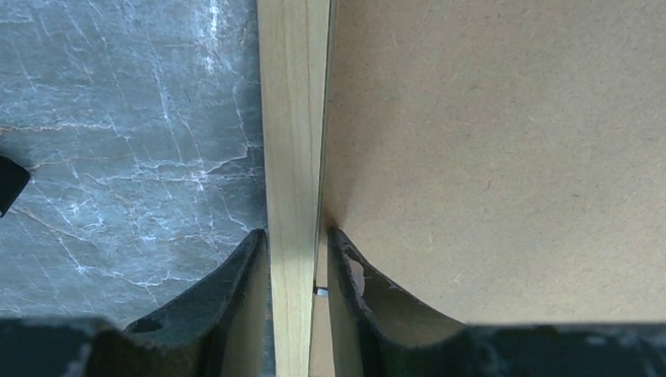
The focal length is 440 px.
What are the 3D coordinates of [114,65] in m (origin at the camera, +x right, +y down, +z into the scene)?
(-0.059, -0.033, 0.114)

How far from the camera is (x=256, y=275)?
11.3cm

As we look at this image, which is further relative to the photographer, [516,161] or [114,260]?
[114,260]

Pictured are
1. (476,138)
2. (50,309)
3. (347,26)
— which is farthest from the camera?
(50,309)

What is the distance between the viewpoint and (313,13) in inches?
3.94

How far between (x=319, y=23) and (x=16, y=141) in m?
0.103

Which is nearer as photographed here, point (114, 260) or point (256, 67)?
point (256, 67)

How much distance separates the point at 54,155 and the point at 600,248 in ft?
0.627

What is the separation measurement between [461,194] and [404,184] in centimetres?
1.9

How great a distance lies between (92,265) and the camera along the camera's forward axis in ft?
0.568

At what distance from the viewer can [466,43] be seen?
0.112 meters

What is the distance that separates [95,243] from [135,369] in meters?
0.144

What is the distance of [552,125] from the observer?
0.424 ft

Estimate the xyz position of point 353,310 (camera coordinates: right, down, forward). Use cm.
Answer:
(0.4, 2.3, 8.3)

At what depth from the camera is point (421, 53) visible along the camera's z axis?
0.374 feet

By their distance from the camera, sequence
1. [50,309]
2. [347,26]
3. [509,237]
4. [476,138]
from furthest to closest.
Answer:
[50,309], [509,237], [476,138], [347,26]

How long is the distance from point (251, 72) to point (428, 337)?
0.268ft

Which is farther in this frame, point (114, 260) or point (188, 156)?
point (114, 260)

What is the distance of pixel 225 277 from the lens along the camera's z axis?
99mm

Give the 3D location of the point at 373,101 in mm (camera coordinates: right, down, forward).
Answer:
(11, -24, 123)

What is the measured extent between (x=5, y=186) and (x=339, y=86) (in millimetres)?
109

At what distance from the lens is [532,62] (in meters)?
0.116

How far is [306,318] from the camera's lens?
7.15 inches
